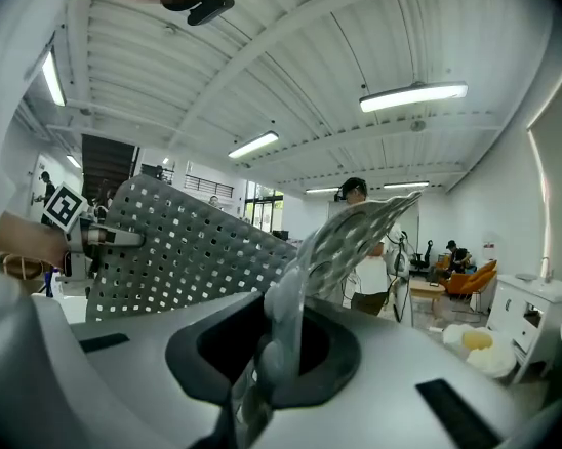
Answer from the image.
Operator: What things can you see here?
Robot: I can see a grey perforated sheet, a gripper, a square marker, people, ceiling lights, an orange chair, a white cabinet and a white bag.
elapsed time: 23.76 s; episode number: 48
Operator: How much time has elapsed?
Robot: The elapsed time is 23.76 s.
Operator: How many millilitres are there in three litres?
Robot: There are 3000 millilitres in three litres.
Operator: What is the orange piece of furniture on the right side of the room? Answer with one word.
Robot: Chair
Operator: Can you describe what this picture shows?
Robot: A wide-angle view of a bright white room with people in the background, where a grey sheet full of holes is held up close to the camera by a gripper with a black-and-white square marker.
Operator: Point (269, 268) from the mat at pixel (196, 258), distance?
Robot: 0.14m
